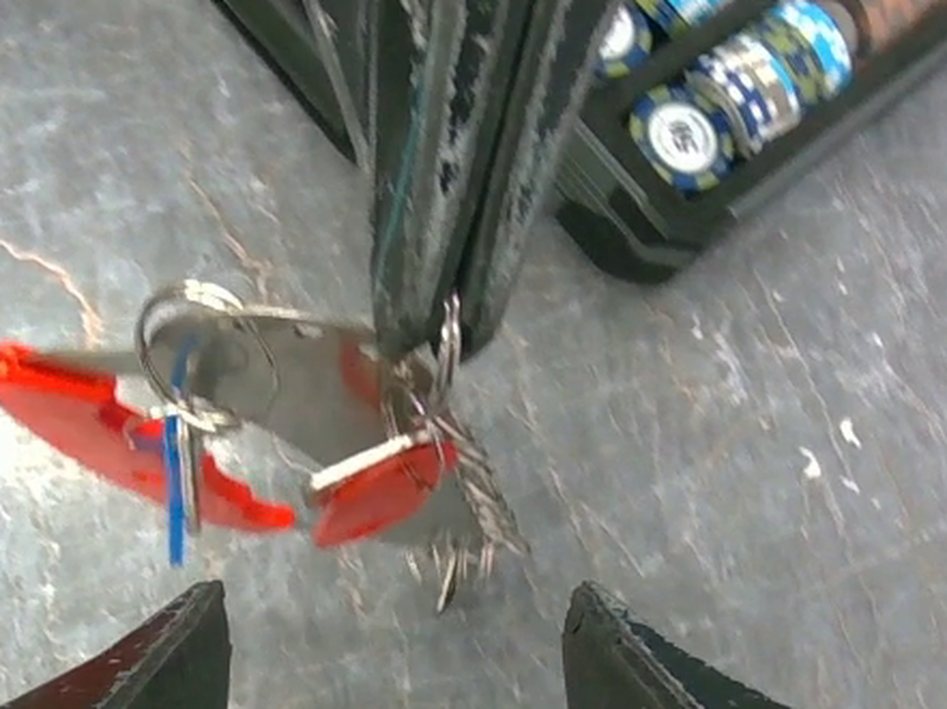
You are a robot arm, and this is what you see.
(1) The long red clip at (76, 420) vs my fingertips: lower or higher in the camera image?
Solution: higher
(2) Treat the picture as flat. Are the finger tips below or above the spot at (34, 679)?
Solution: above
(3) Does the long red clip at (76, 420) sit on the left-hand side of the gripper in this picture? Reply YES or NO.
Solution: YES
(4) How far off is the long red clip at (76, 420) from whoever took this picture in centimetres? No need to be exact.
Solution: 17
